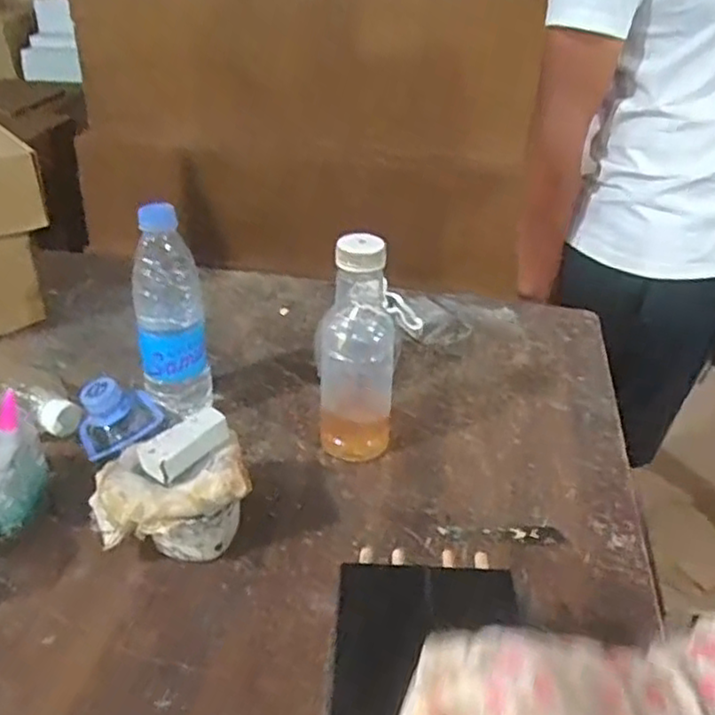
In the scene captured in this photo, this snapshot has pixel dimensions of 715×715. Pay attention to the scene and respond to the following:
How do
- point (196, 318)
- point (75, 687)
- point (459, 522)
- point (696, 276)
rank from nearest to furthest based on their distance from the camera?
point (75, 687) → point (459, 522) → point (196, 318) → point (696, 276)

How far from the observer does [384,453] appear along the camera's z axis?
2.172ft

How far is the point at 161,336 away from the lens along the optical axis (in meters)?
0.645

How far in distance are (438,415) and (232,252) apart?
1.511 metres

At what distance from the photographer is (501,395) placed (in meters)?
0.742

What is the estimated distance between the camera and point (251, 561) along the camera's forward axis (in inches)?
21.61

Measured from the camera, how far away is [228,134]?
1895 millimetres

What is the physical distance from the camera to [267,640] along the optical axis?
1.626 feet

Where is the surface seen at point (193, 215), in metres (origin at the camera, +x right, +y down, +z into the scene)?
(-0.477, -0.415, 2.040)

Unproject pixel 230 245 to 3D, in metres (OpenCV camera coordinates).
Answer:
(-0.379, -0.334, 2.088)

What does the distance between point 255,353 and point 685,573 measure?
994mm

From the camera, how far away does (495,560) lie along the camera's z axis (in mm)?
562

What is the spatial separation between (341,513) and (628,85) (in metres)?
0.697

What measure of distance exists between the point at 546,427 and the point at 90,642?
44.5 centimetres

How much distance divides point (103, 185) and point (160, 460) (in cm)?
169.9

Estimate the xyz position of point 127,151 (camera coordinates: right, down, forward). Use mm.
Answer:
(-640, -574, 1944)

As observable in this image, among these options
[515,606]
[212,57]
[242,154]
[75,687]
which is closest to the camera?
[75,687]

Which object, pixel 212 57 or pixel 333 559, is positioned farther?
pixel 212 57

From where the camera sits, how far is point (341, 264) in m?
0.567

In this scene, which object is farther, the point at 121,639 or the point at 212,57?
the point at 212,57

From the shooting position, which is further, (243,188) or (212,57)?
(243,188)

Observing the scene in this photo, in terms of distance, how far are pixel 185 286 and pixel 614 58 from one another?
0.618 meters

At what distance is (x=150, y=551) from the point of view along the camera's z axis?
0.554m
